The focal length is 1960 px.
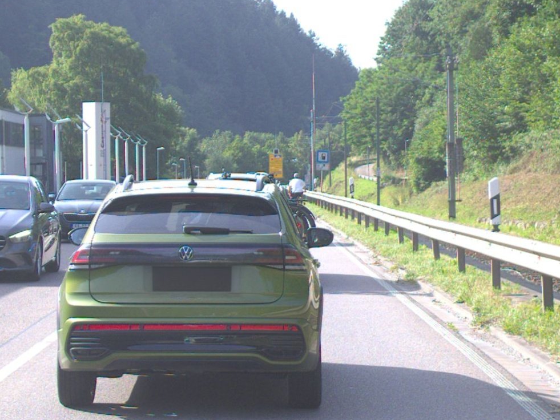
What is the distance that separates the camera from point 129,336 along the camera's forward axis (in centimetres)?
1169

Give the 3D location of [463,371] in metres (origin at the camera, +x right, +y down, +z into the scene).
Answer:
(1.46, 1.27, 15.49)

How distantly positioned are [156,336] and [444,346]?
655cm

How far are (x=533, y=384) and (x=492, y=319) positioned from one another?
530cm

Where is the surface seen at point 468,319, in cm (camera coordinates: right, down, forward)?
(203, 117, 2107)

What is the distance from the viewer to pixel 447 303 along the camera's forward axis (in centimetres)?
2399

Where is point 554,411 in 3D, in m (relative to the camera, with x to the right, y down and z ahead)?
(1.82, 1.33, 12.98)

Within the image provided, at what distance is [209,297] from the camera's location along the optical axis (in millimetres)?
11793

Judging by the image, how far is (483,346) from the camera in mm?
17767

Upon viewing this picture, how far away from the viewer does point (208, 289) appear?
38.5ft

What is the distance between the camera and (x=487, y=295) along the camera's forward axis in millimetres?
22673

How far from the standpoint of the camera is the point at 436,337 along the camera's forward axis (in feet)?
61.2

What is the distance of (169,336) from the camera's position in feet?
38.3

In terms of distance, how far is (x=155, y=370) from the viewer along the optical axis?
11.7 meters

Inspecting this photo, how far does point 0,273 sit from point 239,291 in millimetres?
18508
